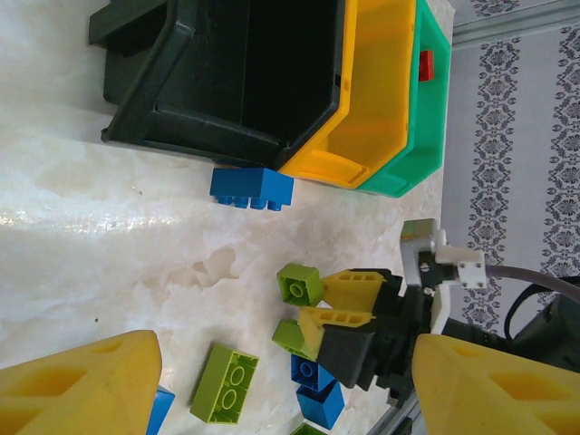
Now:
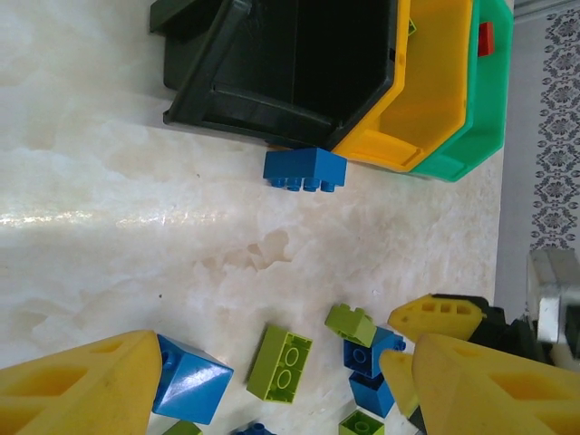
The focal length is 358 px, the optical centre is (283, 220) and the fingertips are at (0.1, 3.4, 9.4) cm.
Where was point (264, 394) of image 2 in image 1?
[208, 416]
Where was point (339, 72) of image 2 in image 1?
[287, 93]
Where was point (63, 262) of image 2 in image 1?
out of view
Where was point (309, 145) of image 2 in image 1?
[256, 164]
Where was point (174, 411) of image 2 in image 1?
out of view
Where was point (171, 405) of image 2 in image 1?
out of view
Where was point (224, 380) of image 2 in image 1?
[165, 404]
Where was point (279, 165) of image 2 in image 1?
[226, 183]
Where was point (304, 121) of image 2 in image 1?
[252, 141]
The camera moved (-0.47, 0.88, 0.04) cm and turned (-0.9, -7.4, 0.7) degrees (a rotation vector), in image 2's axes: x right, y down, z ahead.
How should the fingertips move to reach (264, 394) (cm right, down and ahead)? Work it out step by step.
Same point in image 1: (208, 416)
Lens distortion: small, but the parallax is too slight for a reliable depth
Estimated depth ~ 23.8 cm
Right of the camera = (x - centre x) * depth / focal length = (264 - 283) * 23.8 / 358 = -1.3 cm
Down from the camera = (y - centre y) * depth / focal length = (394 - 220) * 23.8 / 358 = 11.6 cm
From the fingertips = (right, down, depth) - fingertips = (-1.3, 11.6, 23.8) - (0.1, 3.4, 9.4) = (-1.4, 8.2, 14.4) cm
Is that point where the fingertips would close? no
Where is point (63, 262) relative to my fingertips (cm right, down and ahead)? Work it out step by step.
Same point in image 1: out of view, so can't triangulate
Estimated depth ~ 16.9 cm
Right of the camera = (x - centre x) * depth / focal length = (63 - 283) * 16.9 / 358 = -10.4 cm
Down from the camera = (y - centre y) * depth / focal length = (262 - 220) * 16.9 / 358 = 2.0 cm
From the fingertips = (right, down, depth) - fingertips = (-10.4, 2.0, 16.9) - (0.1, 3.4, 9.4) = (-10.5, -1.4, 7.5) cm
Is that point where the fingertips would close? no
